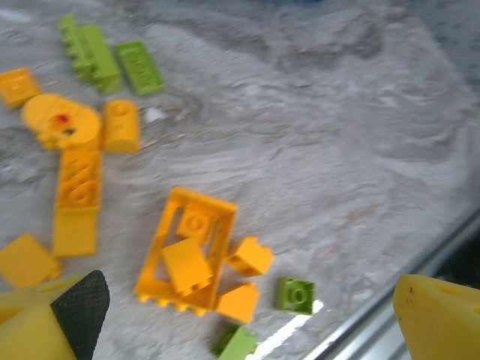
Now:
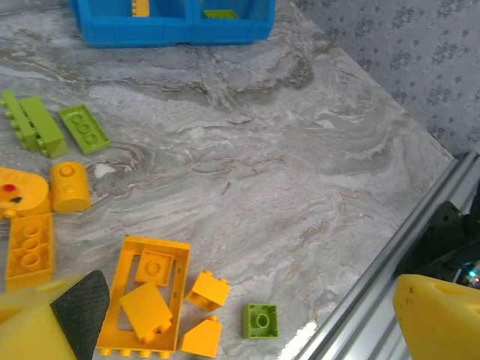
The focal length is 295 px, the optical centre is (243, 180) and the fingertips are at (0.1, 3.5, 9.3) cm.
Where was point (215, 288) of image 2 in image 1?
[258, 255]
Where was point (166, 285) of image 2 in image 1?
[206, 243]
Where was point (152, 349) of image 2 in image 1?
[189, 303]
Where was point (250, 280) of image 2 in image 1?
[289, 253]
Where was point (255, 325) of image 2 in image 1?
[290, 298]
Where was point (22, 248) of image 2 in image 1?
[71, 182]
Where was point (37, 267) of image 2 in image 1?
[84, 203]
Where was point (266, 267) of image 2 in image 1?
[307, 242]
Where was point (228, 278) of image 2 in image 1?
[270, 247]
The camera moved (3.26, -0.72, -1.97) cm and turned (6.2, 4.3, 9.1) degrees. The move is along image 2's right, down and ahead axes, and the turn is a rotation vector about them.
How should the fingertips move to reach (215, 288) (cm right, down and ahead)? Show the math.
Match in image 1: (258, 255)
Lens distortion: small
Corrected for the turn = (258, 255) rotated by (-6.2, -4.3, -9.1) degrees = (251, 288)
Shift in x = 251 - 215 = 36 px
Pixels from centre = 251 - 243 = 8 px
Depth = (focal length * move right - pixels from centre * move ahead) / shift = (295 * 3.26 - 8 * (-1.97)) / 36 = (961.7 - (-15.76)) / 36 = 977.46 / 36 = 27.2 cm
Right of the camera = (x - centre x) * depth / focal length = (215 - 243) * 27.2 / 295 = -2.6 cm
Down from the camera = (y - centre y) * depth / focal length = (288 - 180) * 27.2 / 295 = 10.0 cm
Offset = (right, down, depth) - fingertips = (-2.6, 10.0, 27.2) - (0.1, 3.5, 9.3) = (-2.7, 6.5, 17.9) cm
Is that point where the fingertips would close? no
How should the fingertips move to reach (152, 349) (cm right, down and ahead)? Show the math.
Match in image 1: (189, 303)
Lens distortion: small
Corrected for the turn = (189, 303) rotated by (-6.2, -4.3, -9.1) degrees = (187, 354)
Shift in x = 187 - 152 = 35 px
Pixels from centre = 187 - 243 = -56 px
Depth = (focal length * move right - pixels from centre * move ahead) / shift = (295 * 3.26 - (-56) * (-1.97)) / 35 = (961.7 - 110.32) / 35 = 851.38 / 35 = 24.3 cm
Right of the camera ~ -7.6 cm
Down from the camera ~ 14.1 cm
Offset = (right, down, depth) - fingertips = (-7.6, 14.1, 24.3) - (0.1, 3.5, 9.3) = (-7.7, 10.6, 15.0) cm
Is that point where the fingertips would close? no
